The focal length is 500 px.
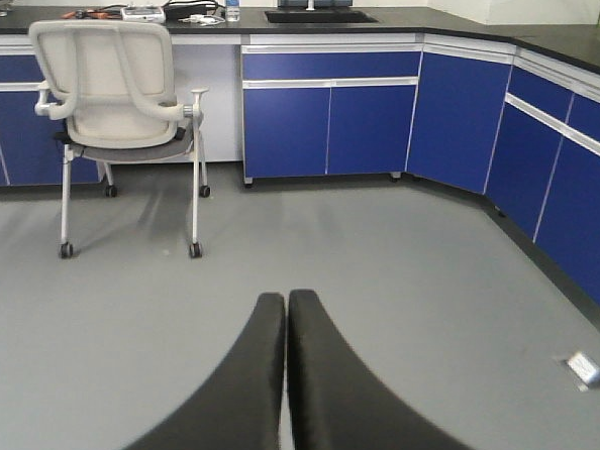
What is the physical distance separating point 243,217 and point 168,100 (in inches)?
26.36

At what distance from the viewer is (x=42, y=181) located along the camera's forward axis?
2169 mm

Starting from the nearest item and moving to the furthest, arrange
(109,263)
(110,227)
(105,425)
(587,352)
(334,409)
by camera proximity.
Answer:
1. (334,409)
2. (105,425)
3. (587,352)
4. (109,263)
5. (110,227)

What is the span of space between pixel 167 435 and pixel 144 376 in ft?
4.639

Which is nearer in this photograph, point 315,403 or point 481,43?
point 315,403

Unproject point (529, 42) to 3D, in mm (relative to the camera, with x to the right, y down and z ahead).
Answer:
(826, -658, 1802)

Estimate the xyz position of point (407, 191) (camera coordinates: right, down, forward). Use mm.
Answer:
(510, -161, 2376)

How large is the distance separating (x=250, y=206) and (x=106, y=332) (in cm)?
89.3

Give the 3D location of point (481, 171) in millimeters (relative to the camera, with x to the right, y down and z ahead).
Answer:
(786, -236, 2188)

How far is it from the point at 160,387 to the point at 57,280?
65.4 cm

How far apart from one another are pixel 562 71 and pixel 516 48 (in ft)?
0.964

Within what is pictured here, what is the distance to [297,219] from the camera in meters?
2.124

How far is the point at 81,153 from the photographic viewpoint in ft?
5.687

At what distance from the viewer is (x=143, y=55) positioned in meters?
1.513

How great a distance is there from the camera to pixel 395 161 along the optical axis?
238.1 centimetres

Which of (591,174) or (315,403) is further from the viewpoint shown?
(591,174)

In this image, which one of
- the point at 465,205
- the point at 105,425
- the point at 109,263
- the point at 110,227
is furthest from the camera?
the point at 465,205

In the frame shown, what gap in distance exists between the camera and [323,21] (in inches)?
87.26

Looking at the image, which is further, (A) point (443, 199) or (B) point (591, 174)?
(A) point (443, 199)

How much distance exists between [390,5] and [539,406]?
2.086 metres

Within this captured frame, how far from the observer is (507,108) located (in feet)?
6.486

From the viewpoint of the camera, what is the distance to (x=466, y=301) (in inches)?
66.22

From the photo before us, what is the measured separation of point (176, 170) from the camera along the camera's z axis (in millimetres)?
2548
